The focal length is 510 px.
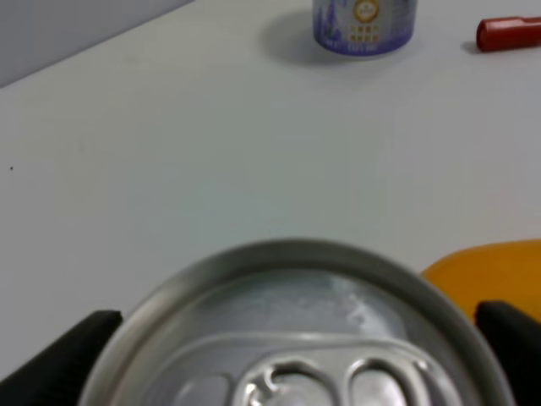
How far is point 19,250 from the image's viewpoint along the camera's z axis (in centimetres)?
25.8

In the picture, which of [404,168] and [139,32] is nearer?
[404,168]

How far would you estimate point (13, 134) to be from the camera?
32.9cm

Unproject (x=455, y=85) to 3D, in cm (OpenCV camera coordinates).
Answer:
(12.5, -8.3, 35.9)

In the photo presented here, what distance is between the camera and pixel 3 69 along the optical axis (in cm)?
37.4

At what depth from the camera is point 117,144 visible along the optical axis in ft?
1.049

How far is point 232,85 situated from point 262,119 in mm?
48

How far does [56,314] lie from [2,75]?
8.88 inches

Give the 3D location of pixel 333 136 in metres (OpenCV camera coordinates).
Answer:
(0.037, -0.043, 0.320)

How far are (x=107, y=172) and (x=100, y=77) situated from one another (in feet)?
0.366

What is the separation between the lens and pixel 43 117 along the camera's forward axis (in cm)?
34.2

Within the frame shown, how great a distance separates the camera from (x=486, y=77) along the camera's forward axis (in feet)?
1.201

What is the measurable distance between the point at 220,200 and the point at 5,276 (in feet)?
0.361

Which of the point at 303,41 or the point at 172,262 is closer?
the point at 172,262

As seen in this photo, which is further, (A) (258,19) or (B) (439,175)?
(A) (258,19)

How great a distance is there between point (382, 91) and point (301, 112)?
0.201 feet

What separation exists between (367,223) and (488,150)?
99mm

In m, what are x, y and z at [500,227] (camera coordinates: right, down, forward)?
(0.112, 0.011, 0.257)

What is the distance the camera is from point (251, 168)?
0.299 m

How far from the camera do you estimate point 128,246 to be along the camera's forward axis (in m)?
0.258

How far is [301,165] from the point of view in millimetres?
300
